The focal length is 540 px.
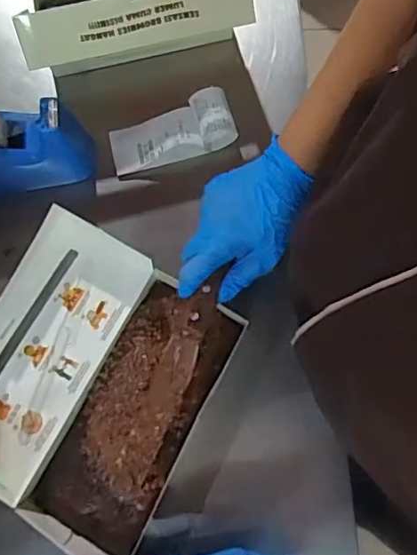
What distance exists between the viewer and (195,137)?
562 millimetres

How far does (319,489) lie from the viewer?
0.523 m

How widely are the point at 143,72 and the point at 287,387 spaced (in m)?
0.402

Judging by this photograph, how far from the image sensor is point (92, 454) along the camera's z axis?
19.87 inches

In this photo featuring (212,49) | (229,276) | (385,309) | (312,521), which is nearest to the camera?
(385,309)

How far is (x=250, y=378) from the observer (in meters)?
0.544

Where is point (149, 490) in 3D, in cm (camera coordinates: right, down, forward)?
(-4.9, 17.2, 49.3)

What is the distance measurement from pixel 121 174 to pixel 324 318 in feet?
1.081

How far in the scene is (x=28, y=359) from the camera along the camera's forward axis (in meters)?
0.493

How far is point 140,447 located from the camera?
49.6 centimetres

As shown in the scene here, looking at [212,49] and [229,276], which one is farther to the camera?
[212,49]

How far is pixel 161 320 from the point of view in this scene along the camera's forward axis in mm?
524

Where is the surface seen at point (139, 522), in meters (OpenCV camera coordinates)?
(-0.058, 0.196, 0.492)

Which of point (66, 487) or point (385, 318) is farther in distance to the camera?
point (66, 487)

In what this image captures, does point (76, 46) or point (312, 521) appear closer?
point (76, 46)

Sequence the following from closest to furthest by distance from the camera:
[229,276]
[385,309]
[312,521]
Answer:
[385,309], [229,276], [312,521]

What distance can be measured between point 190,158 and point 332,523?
1.214ft

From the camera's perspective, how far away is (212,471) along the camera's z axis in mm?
529

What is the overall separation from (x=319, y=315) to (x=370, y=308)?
5.5 cm

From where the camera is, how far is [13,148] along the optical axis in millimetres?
515

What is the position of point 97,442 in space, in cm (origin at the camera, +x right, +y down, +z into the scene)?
(-9.7, 13.8, 50.4)

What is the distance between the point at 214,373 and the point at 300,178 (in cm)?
19.4

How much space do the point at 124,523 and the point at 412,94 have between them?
0.414 meters
